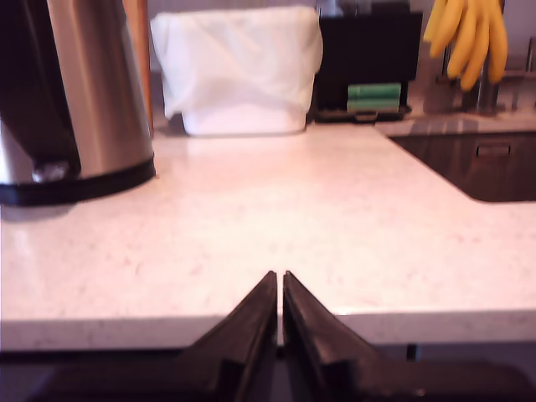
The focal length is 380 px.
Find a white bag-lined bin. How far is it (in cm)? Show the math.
Pixel: (239, 68)
Edge pixels: (161, 67), (319, 67)
Size in pixels = 319 − 161 = 158 px
Real size ≈ 25.2 cm
Distance = focal length × real size ÷ size in pixels = 380 × 25.2 ÷ 158 = 60.6 cm
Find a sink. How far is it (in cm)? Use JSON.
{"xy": [486, 163], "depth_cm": 74.9}
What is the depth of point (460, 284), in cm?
19.7
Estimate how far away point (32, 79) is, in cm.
25.9
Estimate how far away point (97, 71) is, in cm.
32.6
